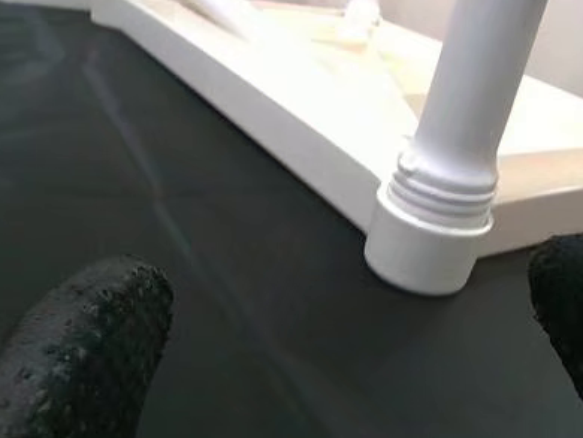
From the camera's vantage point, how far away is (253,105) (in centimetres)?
39.0

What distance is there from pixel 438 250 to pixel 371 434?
0.319 ft

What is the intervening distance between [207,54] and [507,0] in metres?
0.260

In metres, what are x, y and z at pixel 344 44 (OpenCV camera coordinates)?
(0.053, -0.174, 0.605)

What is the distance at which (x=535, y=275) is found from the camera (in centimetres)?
9.8

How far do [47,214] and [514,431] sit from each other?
0.646 ft

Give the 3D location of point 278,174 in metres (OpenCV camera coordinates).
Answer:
(-0.007, -0.025, 0.347)

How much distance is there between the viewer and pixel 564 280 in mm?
88

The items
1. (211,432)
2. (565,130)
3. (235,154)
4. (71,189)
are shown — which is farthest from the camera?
(565,130)

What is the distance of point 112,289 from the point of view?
84 mm

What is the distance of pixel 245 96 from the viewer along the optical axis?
0.396 metres

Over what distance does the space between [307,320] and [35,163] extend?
0.161 meters

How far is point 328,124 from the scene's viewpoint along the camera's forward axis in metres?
0.353

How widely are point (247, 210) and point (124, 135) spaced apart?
0.337ft

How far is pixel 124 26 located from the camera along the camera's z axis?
581 millimetres

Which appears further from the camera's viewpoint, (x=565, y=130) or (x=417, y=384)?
(x=565, y=130)

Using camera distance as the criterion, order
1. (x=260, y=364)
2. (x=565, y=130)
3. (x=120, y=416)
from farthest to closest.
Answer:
(x=565, y=130) → (x=260, y=364) → (x=120, y=416)

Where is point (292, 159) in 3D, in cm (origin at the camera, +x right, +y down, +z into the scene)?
(0.1, -3.4, 35.5)

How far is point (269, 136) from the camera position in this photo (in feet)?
1.229

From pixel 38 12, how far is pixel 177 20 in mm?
168

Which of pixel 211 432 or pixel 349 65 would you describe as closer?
pixel 211 432

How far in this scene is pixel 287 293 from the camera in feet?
0.776
